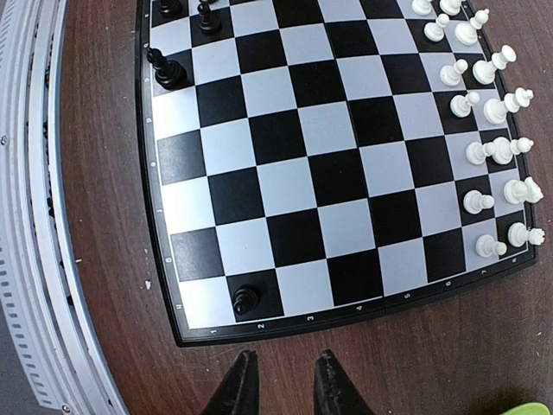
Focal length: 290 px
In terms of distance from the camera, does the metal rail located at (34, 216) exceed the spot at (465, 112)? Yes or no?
yes
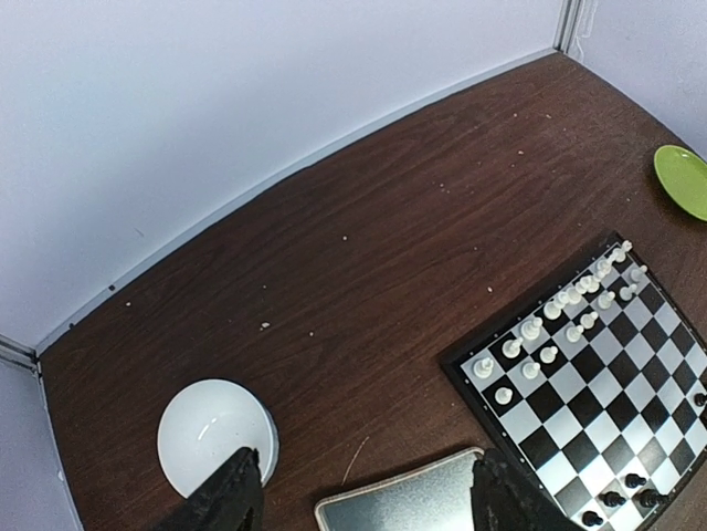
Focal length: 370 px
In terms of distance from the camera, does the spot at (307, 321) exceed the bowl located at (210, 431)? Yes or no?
yes
